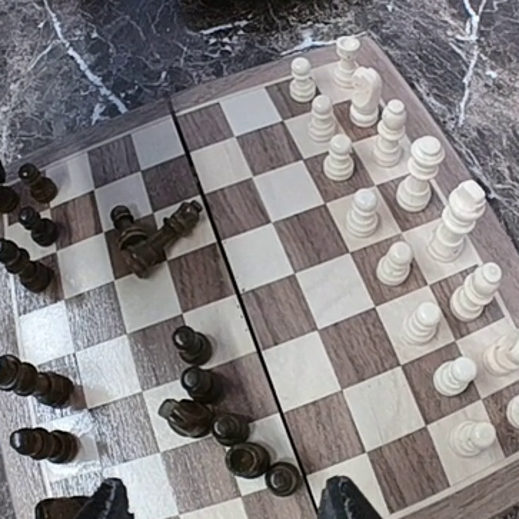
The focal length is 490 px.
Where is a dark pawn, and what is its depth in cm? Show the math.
Location: (188, 416)
Opposite edges: (184, 435), (186, 400)
Apparent size = √((186 − 184)² + (435 − 400)²) = 35 px
Actual size ≈ 1.4 cm
Depth = focal length × actual size ÷ apparent size = 490 × 1.4 ÷ 35 = 19.6 cm
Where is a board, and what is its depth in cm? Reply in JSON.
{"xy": [315, 362], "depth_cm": 21.9}
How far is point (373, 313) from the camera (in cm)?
22.3
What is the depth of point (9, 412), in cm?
23.1
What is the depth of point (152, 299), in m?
0.24
